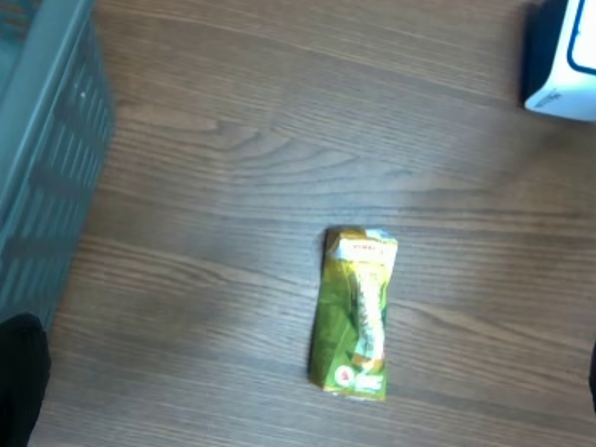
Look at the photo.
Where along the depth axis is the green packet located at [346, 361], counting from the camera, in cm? ~41.4 cm
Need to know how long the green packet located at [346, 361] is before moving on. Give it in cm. ~13.1 cm
